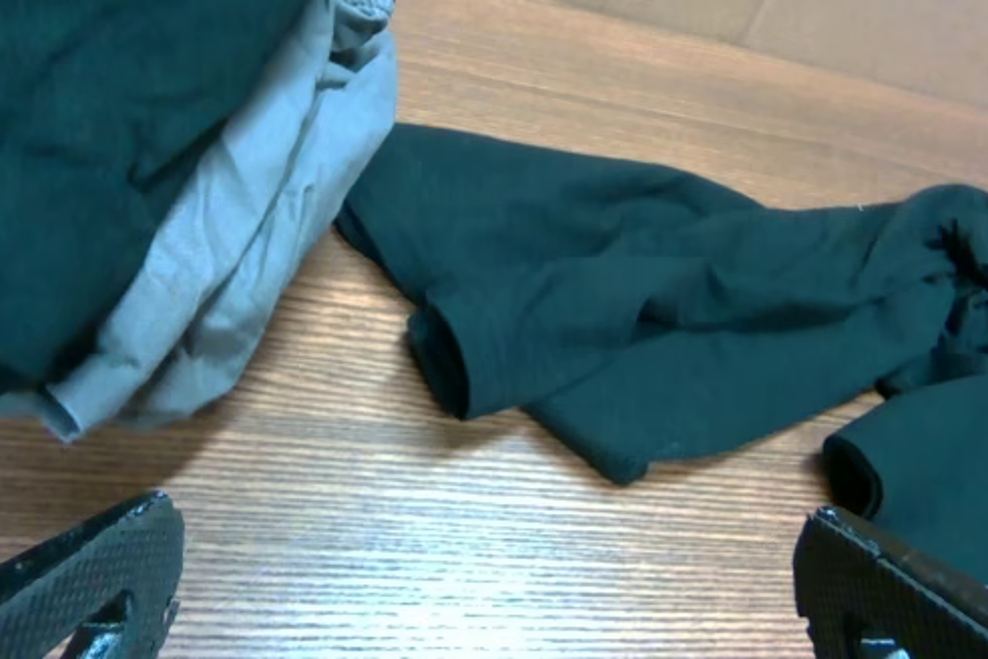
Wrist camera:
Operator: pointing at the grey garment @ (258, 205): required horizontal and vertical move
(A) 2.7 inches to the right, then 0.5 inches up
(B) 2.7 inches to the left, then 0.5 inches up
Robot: (B)
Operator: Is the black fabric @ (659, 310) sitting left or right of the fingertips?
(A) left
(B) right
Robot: (B)
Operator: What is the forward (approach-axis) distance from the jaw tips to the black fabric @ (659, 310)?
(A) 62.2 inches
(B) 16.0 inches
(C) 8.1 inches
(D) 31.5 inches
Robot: (C)
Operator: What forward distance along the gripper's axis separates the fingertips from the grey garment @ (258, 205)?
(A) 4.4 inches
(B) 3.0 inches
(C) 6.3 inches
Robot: (A)
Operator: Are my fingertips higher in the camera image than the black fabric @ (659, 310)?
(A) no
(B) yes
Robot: (A)
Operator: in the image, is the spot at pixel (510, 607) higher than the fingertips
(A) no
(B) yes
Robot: (A)
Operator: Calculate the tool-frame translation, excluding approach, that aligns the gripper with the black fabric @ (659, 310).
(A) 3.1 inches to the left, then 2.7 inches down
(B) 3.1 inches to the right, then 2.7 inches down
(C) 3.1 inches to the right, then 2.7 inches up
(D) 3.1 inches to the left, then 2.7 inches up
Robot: (B)
